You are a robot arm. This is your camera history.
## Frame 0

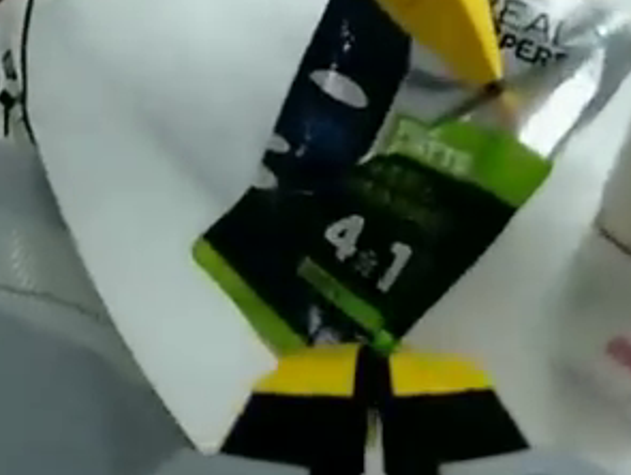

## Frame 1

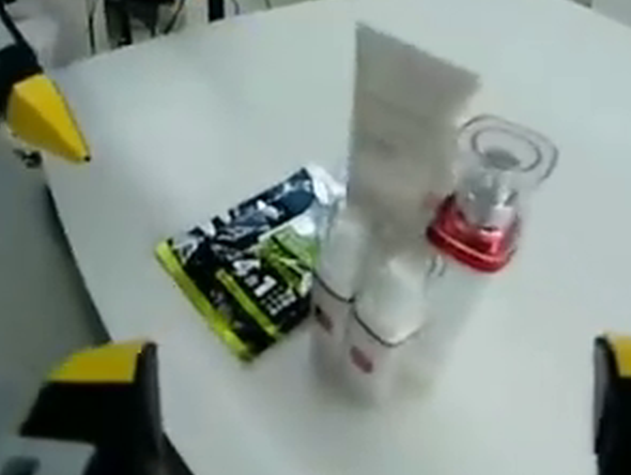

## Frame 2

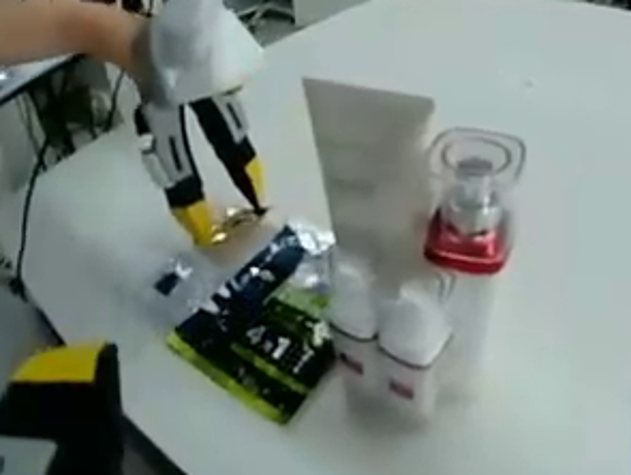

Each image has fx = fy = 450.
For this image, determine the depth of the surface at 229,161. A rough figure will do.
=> 39cm
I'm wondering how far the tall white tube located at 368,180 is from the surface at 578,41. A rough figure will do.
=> 71cm
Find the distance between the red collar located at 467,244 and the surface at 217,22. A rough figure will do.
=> 20cm
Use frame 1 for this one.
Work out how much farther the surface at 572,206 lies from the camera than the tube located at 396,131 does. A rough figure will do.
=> 19cm
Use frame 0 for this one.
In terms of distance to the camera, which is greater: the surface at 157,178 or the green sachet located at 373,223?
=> the surface at 157,178
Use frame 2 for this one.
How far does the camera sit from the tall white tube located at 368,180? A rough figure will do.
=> 19cm
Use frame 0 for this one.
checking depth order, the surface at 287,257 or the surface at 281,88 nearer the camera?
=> the surface at 287,257
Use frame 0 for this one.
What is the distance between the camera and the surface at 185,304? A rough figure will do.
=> 17cm
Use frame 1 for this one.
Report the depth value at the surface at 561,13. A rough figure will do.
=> 79cm
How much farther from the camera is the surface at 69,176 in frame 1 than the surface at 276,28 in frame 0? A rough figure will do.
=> 14cm
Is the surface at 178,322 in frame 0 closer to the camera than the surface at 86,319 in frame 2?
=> yes
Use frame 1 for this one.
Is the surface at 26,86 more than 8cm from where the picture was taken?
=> yes
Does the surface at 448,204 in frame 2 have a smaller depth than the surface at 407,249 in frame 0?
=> no
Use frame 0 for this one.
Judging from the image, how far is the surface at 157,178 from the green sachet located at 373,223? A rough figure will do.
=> 11cm
